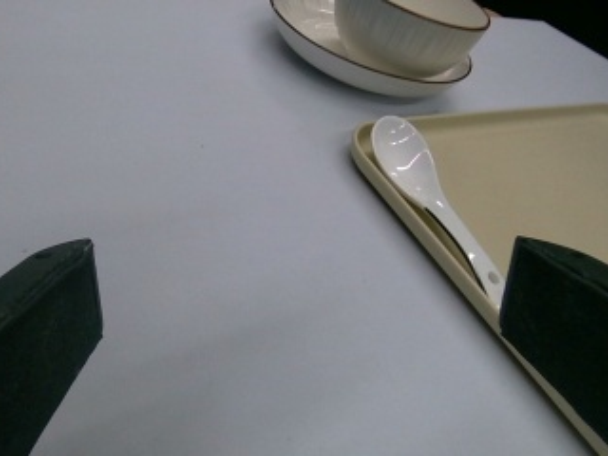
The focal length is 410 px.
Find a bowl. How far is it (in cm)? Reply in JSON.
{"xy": [411, 35], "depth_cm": 27.2}
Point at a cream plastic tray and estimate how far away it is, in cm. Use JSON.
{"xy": [548, 170], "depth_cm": 31.6}
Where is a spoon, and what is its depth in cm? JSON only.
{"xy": [403, 154], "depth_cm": 24.8}
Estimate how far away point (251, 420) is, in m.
0.138
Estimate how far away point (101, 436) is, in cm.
12.5
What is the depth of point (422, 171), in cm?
24.5
